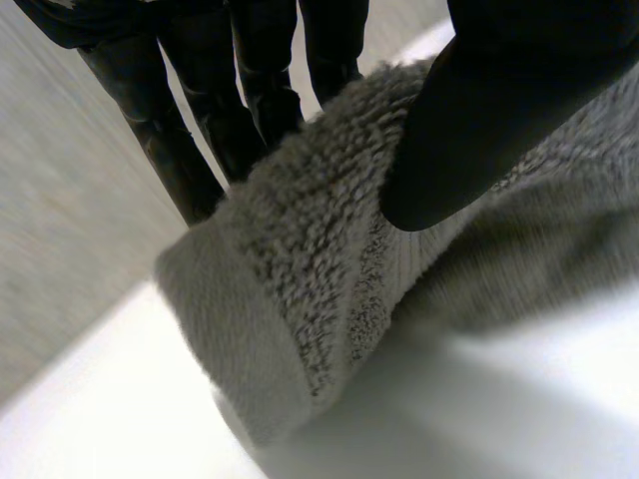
What distance separates point column 22, row 83 from the camera?
(1) 26.1 cm
(2) 45.0 cm
(3) 77.6 cm
=> (2)
Less than 90 cm between the lens and point column 134, row 284?
(1) No
(2) Yes
=> (2)
Point column 148, row 383 and point column 106, row 381: distance?
(1) 4.4 cm
(2) 7.9 cm
=> (2)
what depth is point column 27, row 30 at
(1) 21.3 cm
(2) 95.6 cm
(3) 10.0 cm
(4) 45.1 cm
=> (4)
If I drew a straight line from point column 22, row 83 to point column 67, row 230, how long would it be?
(1) 74.3 cm
(2) 28.3 cm
(3) 17.5 cm
(4) 45.9 cm
=> (3)
distance camera point column 34, row 328
(1) 13.4 cm
(2) 25.1 cm
(3) 46.9 cm
=> (3)
If I drew a straight line from point column 27, row 30 to point column 134, row 284, how long would it be?
(1) 32.6 cm
(2) 70.4 cm
(3) 328.8 cm
(4) 152.2 cm
=> (1)
Depth of point column 67, row 230 from the viewer?
(1) 99.3 cm
(2) 23.5 cm
(3) 204.3 cm
(4) 48.3 cm
=> (4)
